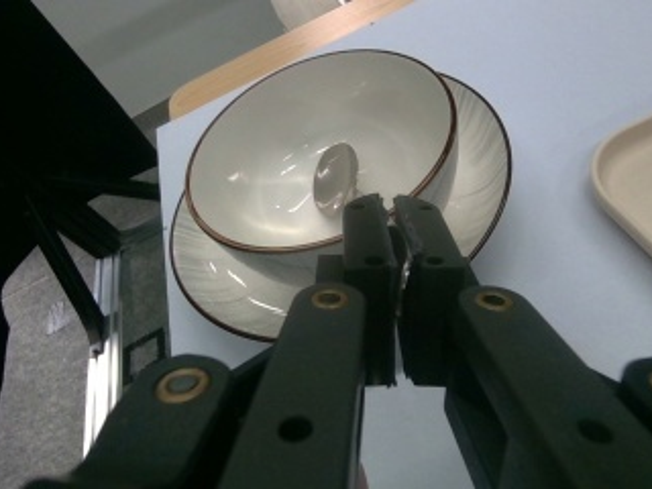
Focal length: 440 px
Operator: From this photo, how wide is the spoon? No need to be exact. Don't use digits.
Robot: twenty millimetres
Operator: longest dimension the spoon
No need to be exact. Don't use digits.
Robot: thirty-five millimetres
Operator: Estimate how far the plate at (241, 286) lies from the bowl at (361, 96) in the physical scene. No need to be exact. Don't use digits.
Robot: one hundred eight millimetres
